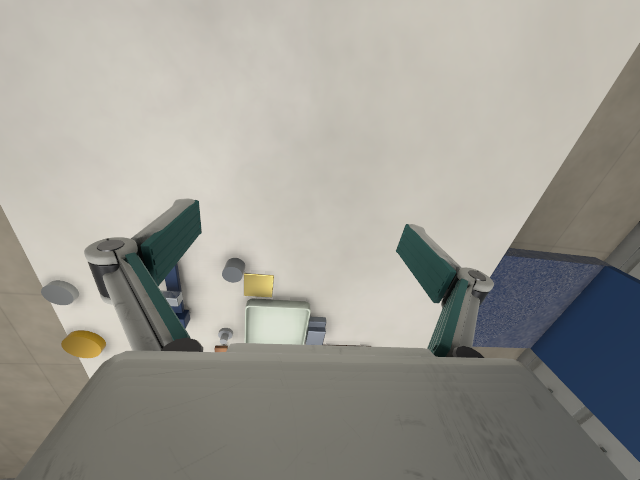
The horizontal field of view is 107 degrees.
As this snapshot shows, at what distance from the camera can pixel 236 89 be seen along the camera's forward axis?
28.3cm

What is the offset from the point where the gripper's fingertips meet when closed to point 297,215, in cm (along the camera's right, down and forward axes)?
(-2.6, -2.9, 19.9)

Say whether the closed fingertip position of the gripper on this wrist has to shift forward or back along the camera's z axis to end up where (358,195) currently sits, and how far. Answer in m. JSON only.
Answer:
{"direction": "forward", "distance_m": 0.192}

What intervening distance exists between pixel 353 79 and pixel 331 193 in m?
0.145

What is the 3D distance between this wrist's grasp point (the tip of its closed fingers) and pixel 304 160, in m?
0.189

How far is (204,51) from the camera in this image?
26.3cm

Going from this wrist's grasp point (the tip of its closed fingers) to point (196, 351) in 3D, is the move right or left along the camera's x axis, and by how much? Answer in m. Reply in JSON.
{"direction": "left", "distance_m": 0.018}

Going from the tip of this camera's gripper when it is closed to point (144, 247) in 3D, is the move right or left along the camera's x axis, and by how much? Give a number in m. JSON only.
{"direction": "left", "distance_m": 0.068}

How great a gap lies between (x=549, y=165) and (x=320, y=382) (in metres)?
0.499

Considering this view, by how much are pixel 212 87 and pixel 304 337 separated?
17.25 inches

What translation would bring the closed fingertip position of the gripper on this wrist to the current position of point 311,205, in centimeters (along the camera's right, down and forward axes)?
(-0.4, -4.4, 19.3)

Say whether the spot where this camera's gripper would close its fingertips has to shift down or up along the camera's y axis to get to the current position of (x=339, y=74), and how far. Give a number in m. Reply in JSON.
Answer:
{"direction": "up", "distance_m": 0.190}

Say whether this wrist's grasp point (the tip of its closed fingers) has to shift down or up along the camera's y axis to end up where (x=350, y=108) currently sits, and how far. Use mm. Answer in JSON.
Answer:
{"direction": "up", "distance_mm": 159}

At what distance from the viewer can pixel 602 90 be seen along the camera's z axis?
320 mm

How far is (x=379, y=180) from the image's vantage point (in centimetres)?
35.5

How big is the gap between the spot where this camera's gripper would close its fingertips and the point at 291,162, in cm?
18.9

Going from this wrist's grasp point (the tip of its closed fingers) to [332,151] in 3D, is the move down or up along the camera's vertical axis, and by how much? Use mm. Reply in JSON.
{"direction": "up", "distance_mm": 113}

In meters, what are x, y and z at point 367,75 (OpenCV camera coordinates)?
(0.058, -0.200, 0.288)

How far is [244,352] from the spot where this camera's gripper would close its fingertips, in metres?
0.123

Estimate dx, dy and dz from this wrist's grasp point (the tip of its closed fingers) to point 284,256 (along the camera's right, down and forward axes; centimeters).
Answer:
(-5.1, 3.7, 23.4)
